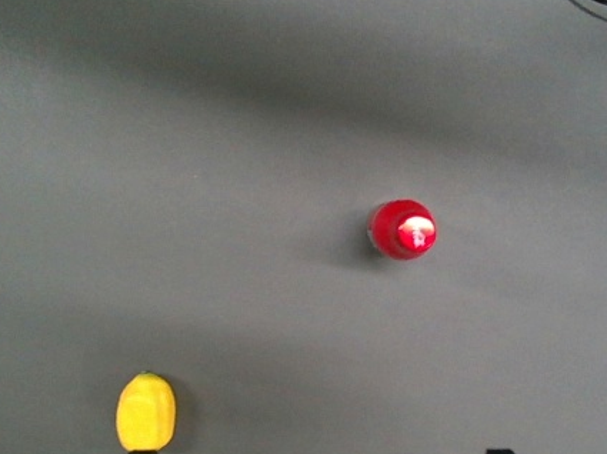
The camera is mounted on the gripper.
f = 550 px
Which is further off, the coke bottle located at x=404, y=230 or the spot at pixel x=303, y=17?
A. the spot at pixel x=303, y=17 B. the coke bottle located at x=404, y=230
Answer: A
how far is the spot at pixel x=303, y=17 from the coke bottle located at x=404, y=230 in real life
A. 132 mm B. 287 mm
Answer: B
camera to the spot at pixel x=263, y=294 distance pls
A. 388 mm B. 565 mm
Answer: B
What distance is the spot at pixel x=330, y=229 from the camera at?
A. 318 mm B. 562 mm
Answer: B
